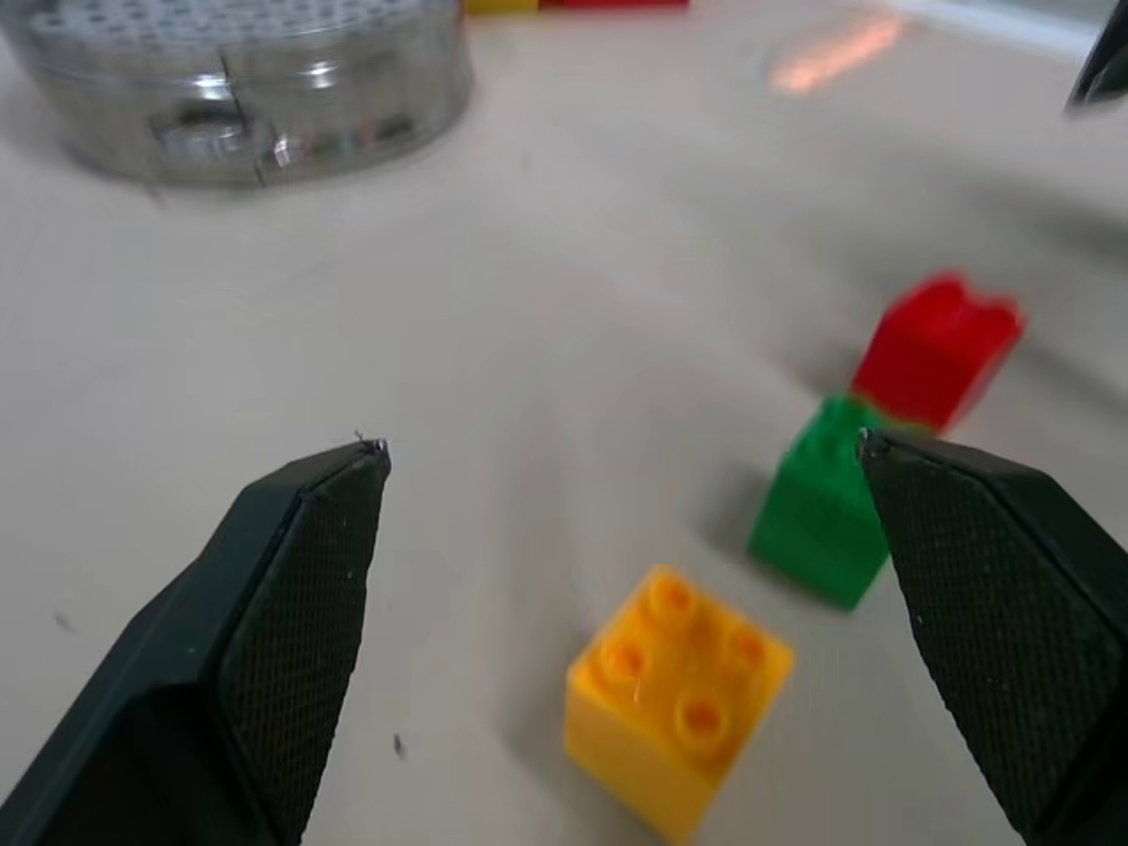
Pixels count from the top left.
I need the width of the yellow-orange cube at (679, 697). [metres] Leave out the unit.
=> 0.029
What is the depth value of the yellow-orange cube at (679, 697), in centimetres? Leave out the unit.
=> 11.4
